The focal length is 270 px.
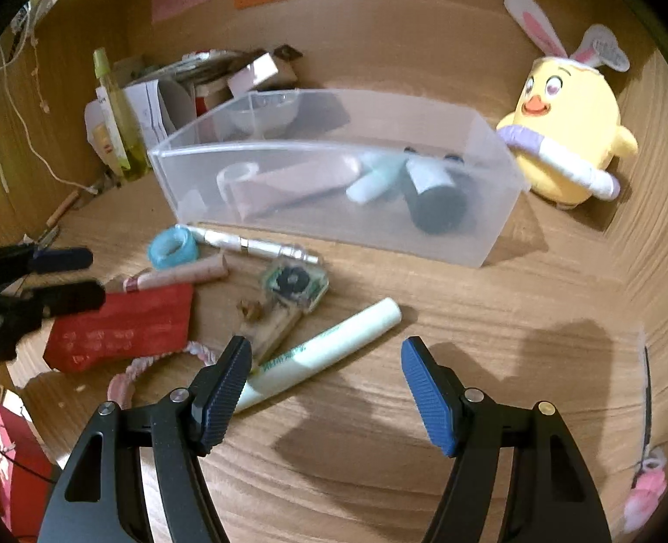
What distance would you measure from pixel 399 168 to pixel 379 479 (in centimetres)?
15.3

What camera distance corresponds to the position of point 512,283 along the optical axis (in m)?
0.162

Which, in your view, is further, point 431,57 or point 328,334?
point 431,57

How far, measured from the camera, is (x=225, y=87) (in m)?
0.283

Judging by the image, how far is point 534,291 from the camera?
0.514 feet

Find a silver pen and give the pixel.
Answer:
(260,247)

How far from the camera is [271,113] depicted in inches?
10.55

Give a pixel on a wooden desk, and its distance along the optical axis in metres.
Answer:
[482,334], 0.139 metres

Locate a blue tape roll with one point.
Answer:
[173, 249]

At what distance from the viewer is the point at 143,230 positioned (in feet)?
0.712

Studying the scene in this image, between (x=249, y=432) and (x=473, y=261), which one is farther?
(x=473, y=261)

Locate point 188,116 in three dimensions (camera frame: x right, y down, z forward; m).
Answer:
(-0.189, -0.205, 0.273)

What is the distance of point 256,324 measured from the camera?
5.38 inches

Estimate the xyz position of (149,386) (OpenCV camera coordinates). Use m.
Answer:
(-0.107, 0.067, 0.120)

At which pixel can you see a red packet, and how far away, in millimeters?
[125,329], 125 millimeters

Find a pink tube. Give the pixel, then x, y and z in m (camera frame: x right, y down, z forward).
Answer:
[181, 275], at (-0.102, 0.002, 0.161)

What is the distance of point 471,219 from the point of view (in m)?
0.145

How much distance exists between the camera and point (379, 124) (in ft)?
0.829

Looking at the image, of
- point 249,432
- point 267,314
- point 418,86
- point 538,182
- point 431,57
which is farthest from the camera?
point 418,86

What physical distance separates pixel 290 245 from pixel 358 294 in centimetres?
5.7

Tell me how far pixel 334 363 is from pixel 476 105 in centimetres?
37.6

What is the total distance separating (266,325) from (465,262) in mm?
137

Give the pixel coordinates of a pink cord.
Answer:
[125, 377]
